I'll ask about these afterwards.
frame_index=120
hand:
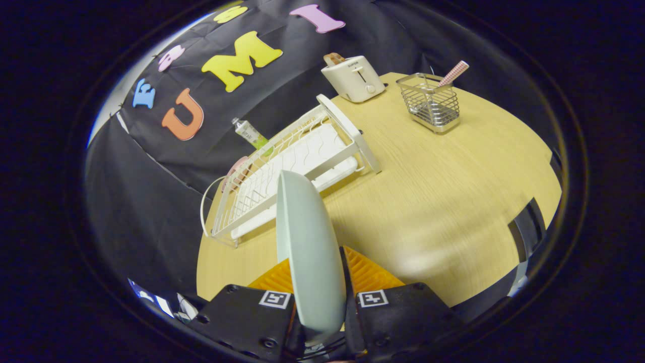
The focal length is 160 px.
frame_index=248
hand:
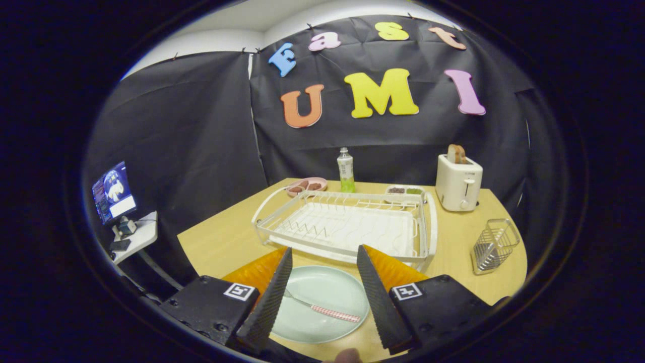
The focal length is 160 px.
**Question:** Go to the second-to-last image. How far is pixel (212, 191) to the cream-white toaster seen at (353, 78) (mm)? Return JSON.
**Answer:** {"estimate_mm": 1127}

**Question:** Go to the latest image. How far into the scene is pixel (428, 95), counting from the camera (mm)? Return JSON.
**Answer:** {"estimate_mm": 557}

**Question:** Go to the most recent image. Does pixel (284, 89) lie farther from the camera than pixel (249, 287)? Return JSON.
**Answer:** {"estimate": true}

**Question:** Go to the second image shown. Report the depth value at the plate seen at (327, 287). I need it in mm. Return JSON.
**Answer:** {"estimate_mm": 238}

